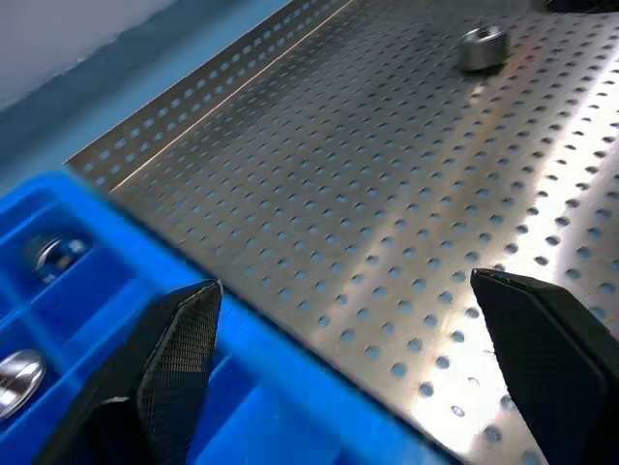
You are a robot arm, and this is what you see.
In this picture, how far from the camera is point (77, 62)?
approx. 17.1in
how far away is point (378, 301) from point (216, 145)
approx. 7.8in
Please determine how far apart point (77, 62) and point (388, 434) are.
approx. 20.0in
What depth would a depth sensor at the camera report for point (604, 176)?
approx. 8.7in
